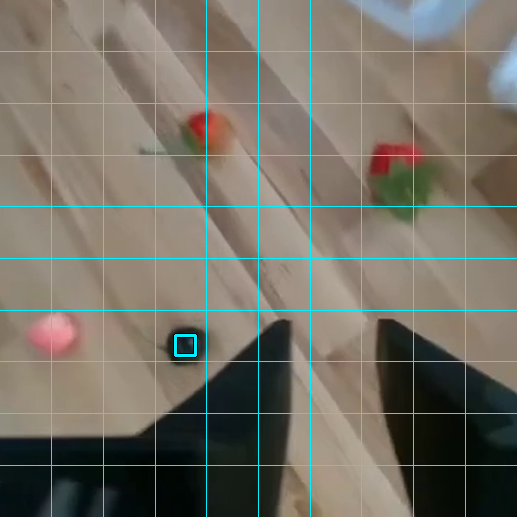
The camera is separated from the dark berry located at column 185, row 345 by twenty-eight centimetres.
